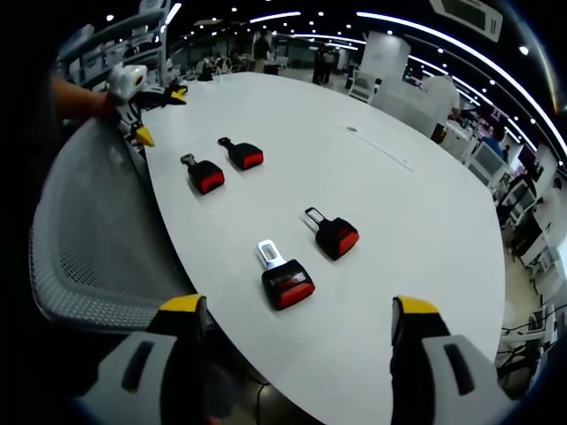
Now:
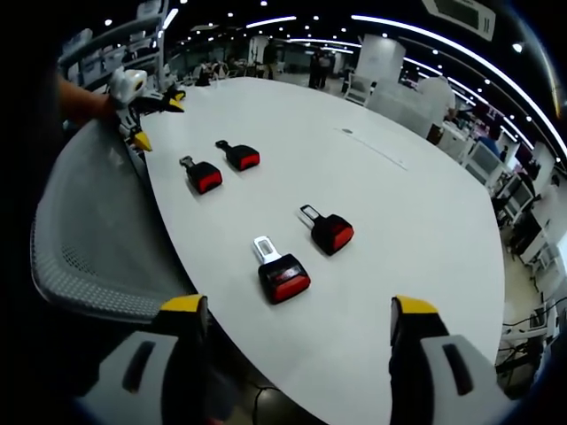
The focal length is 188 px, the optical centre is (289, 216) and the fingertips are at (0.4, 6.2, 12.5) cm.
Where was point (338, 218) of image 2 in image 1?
[344, 222]
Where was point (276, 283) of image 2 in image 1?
[280, 290]
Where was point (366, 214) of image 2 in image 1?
[370, 217]
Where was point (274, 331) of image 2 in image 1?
[277, 336]
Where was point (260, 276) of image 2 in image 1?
[263, 282]
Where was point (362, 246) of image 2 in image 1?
[367, 250]
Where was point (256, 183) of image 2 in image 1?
[259, 183]
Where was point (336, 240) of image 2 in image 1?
[341, 245]
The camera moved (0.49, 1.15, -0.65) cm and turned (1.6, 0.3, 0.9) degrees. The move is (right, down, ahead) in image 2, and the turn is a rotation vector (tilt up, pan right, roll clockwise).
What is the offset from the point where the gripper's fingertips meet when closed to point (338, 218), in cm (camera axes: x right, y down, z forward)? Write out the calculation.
Match in image 1: (344, 222)
Lens distortion: small
With the camera's turn undone = (344, 222) rotated by (-1.6, -0.3, -0.9) degrees = (343, 226)
Parallax in y = 226 - 218 = 8 px, too small to triangulate
Depth by eye ~ 27.2 cm
Right of the camera ~ 7.4 cm
Down from the camera ~ 0.2 cm
Offset = (right, down, depth) - fingertips = (7.4, 0.2, 27.2) - (0.4, 6.2, 12.5) = (7.0, -6.0, 14.7) cm
Between the fingers? no
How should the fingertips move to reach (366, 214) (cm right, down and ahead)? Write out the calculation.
Match in image 1: (370, 217)
Lens distortion: small
With the camera's turn undone = (370, 217) rotated by (-1.6, -0.3, -0.9) degrees = (369, 221)
Parallax in y = 221 - 214 = 7 px, too small to triangulate
Depth by eye ~ 32.1 cm
Right of the camera ~ 14.0 cm
Down from the camera ~ -0.4 cm
Offset = (right, down, depth) - fingertips = (14.0, -0.4, 32.1) - (0.4, 6.2, 12.5) = (13.6, -6.6, 19.6) cm
Between the fingers? no
